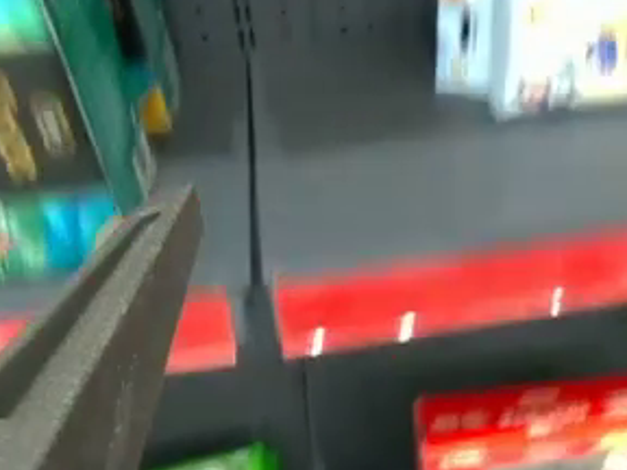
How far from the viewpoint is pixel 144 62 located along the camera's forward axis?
1.704 ft

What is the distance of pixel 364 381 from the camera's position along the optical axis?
87.5 cm

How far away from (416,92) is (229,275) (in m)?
0.238

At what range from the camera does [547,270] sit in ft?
1.354

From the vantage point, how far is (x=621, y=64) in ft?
1.623

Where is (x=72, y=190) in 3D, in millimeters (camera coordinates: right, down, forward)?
(-123, -24, 399)

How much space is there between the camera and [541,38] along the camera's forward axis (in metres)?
0.480

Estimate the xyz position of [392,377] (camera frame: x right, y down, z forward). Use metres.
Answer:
(0.101, 0.175, 0.874)

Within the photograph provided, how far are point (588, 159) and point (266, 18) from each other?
0.313 meters

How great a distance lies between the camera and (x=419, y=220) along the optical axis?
1.446ft

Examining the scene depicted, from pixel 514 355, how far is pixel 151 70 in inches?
22.33

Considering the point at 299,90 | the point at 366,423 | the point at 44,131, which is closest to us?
the point at 44,131

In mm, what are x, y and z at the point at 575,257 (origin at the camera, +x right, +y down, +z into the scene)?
(158, 14, 410)

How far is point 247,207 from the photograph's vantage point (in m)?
0.473

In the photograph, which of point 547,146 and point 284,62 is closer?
point 547,146

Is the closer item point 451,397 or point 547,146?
point 547,146

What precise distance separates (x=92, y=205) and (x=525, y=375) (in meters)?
0.606

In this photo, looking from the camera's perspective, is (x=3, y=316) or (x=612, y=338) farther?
(x=612, y=338)

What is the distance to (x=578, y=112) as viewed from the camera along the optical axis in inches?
20.53

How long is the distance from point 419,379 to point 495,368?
0.314 feet

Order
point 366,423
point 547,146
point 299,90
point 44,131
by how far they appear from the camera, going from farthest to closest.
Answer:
1. point 366,423
2. point 299,90
3. point 547,146
4. point 44,131

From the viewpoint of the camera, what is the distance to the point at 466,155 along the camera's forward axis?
492 mm

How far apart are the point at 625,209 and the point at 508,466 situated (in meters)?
0.329
